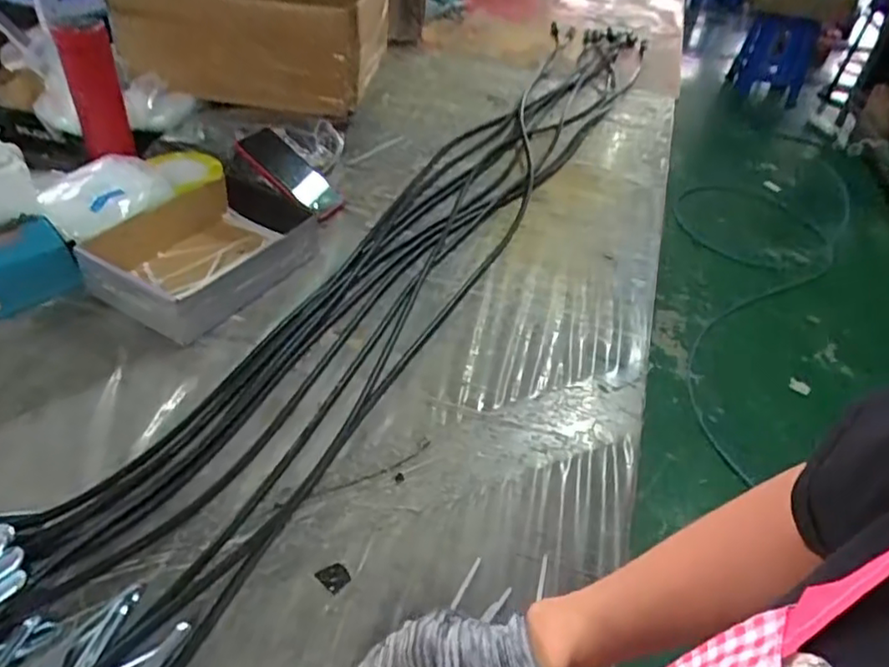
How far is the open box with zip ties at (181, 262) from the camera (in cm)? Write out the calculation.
Edge pixels: (110, 305), (302, 209)
True span: about 27.9 cm
Apparent span = sqrt((302 - 110)^2 + (305 - 209)^2) = 215 px
Focal length: about 640 px
Distance from the camera = focal length * true span / apparent span = 640 * 27.9 / 215 = 83.1 cm
